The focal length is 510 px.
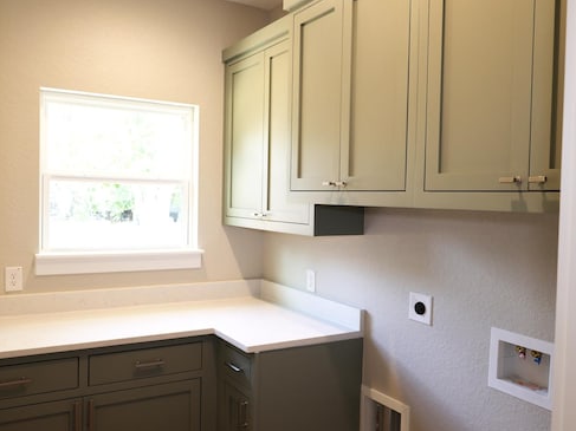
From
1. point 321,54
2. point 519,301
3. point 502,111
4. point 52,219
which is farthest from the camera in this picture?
point 52,219

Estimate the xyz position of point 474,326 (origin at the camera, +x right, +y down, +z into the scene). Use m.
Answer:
(0.65, 0.39, 1.82)

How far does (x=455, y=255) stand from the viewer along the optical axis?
1892 mm

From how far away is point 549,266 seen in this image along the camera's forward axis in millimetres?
1573

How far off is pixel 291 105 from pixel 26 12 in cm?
137

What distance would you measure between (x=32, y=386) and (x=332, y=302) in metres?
1.36

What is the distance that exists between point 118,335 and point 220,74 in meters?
1.58

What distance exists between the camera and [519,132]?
131 cm

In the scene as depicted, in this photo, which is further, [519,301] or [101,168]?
[101,168]

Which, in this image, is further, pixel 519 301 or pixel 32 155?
pixel 32 155

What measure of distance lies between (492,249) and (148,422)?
5.27 feet

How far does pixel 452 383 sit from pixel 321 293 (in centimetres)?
87

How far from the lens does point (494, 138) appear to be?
4.51 ft

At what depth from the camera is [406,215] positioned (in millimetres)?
2115

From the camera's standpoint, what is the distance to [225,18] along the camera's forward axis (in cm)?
294

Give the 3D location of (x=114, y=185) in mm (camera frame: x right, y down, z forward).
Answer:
(-946, -161, 2732)

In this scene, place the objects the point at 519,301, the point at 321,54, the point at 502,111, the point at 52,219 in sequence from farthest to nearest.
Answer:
the point at 52,219 → the point at 321,54 → the point at 519,301 → the point at 502,111

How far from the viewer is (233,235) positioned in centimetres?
305

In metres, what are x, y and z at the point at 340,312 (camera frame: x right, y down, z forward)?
(0.25, 0.46, 2.45)

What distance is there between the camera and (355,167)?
6.24ft

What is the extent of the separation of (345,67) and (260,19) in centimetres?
135

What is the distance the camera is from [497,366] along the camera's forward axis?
68.2 inches

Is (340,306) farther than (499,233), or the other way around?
(340,306)
